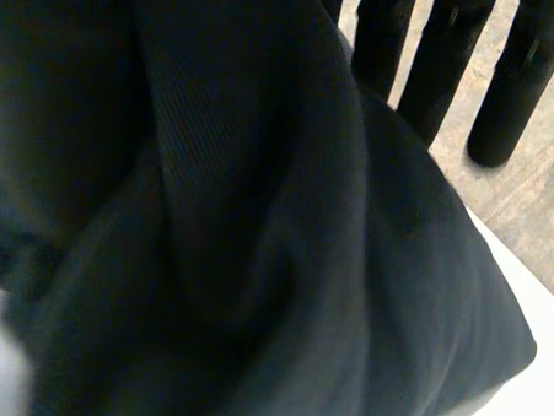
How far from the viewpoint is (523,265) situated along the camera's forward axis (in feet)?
1.929

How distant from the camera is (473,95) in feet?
2.202

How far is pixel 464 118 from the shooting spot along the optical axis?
26.60 inches

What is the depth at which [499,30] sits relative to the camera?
2.158 feet

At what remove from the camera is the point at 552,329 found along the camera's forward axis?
16.28 inches

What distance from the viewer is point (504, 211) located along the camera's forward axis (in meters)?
0.623

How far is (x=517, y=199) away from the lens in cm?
61.4

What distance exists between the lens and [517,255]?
605 millimetres

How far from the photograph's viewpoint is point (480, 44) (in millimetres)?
670

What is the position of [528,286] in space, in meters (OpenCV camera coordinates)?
(0.273, 0.085, 0.502)
